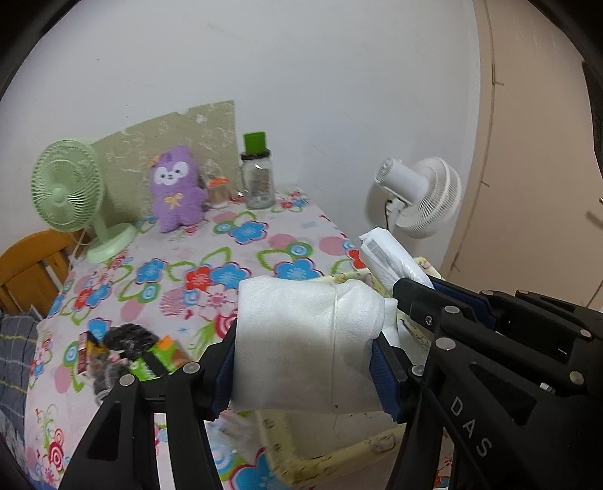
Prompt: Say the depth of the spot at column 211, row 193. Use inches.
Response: 21.3 inches

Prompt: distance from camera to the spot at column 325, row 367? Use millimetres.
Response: 92 millimetres

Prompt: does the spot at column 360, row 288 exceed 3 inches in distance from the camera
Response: yes

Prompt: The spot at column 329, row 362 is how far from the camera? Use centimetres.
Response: 9.2 centimetres

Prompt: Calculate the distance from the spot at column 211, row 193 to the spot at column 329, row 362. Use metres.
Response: 0.557 metres

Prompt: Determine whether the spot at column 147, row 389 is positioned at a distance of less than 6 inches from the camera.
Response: yes

